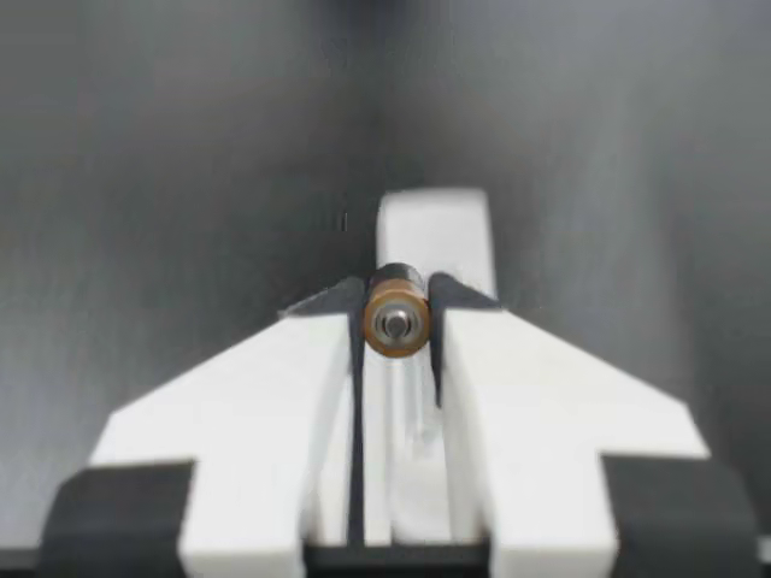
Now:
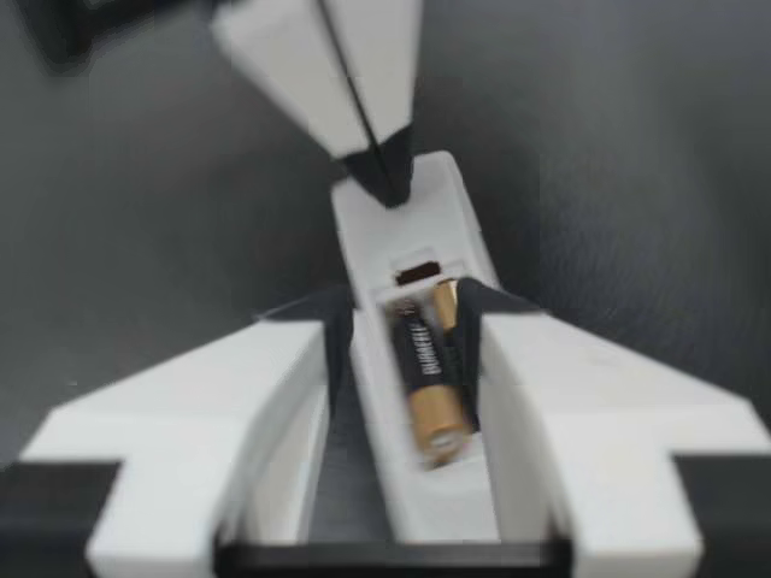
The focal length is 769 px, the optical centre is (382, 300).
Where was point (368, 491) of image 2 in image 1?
[355, 449]
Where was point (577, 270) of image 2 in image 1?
[560, 319]
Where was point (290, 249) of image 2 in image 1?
[331, 244]
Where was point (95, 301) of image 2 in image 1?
[151, 242]
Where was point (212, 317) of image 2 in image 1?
[252, 280]
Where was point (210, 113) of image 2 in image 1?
[285, 117]
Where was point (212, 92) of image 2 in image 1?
[291, 100]
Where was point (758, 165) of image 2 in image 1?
[714, 277]
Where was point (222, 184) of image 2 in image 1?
[283, 176]
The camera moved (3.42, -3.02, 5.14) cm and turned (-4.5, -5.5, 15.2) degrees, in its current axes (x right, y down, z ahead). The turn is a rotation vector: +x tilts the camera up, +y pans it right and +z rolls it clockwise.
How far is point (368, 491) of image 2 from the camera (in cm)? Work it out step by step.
Same point in image 1: (355, 449)
Lens distortion: small
Corrected for the turn = (355, 449) rotated by (4.5, 5.5, -15.2) degrees = (460, 380)
Disparity in y = 380 - 491 = -111 px
Pixels from centre = 380 - 300 = 80 px
Depth = (focal length * move down - pixels from centre * move ahead) / disparity = (769 * (-3.02) - 80 * 5.14) / (-111) = (-2322.38 - 411.2) / (-111) = -2733.58 / (-111) = 24.6 cm
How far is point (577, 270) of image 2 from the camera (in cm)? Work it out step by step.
Same point in image 1: (560, 319)
Lens distortion: small
Corrected for the turn = (560, 319) rotated by (4.5, 5.5, -15.2) degrees = (630, 200)
Disparity in y = 200 - 270 = -70 px
Pixels from centre = 200 - 300 = -100 px
Depth = (focal length * move down - pixels from centre * move ahead) / disparity = (769 * (-3.02) - (-100) * 5.14) / (-70) = (-2322.38 - (-514)) / (-70) = -1808.38 / (-70) = 25.8 cm
